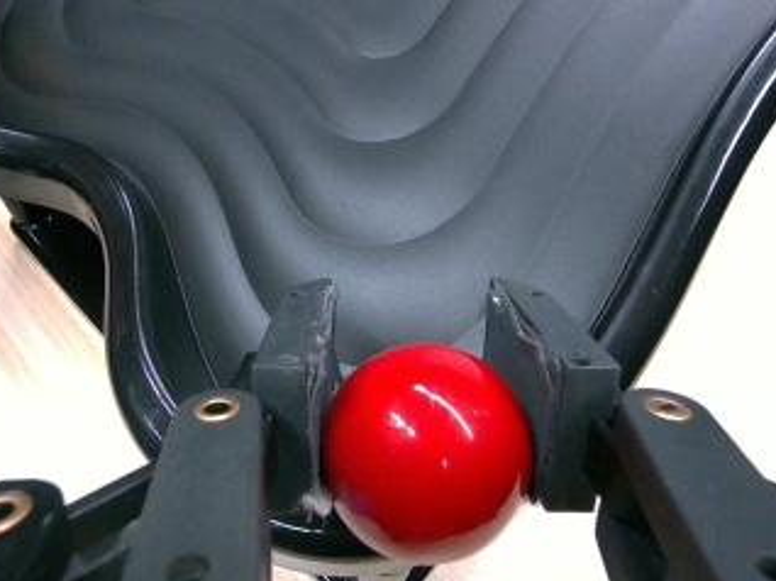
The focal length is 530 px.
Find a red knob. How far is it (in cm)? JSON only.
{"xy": [425, 447], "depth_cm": 7.5}
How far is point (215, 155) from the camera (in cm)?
17.9
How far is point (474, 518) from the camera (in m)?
0.075
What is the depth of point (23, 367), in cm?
24.2
